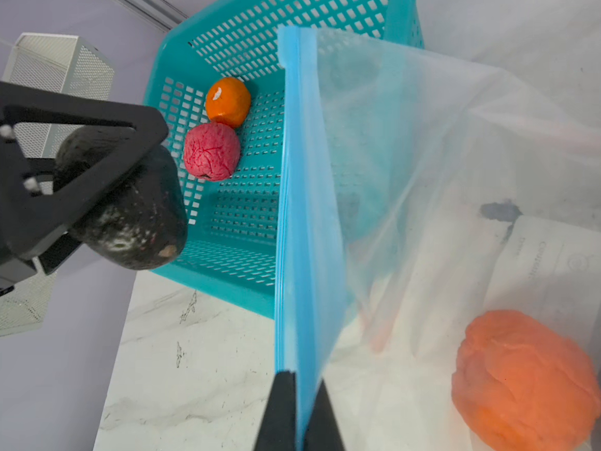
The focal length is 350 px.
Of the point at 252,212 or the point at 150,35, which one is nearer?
the point at 252,212

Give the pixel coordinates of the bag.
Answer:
(503, 145)

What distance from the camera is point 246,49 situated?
0.385m

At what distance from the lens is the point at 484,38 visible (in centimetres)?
25.9

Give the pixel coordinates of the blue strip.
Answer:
(291, 188)

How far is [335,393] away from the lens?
266 mm

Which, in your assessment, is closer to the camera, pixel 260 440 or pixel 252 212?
pixel 260 440

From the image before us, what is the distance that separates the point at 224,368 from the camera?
0.395 m

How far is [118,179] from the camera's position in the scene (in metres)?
0.151

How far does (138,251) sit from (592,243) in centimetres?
24.1

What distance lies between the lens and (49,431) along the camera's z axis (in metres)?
0.573

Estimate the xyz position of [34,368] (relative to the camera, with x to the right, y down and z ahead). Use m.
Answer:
(-0.403, 0.200, 0.544)

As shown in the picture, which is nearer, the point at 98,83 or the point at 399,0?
the point at 399,0

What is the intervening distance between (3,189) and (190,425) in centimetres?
37.0

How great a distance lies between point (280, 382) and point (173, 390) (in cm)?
41.8

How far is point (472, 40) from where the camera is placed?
265 millimetres

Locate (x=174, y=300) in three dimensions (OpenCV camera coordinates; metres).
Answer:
(-0.173, 0.093, 0.486)

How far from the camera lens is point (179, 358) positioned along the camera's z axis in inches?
17.83

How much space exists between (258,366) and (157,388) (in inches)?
7.69
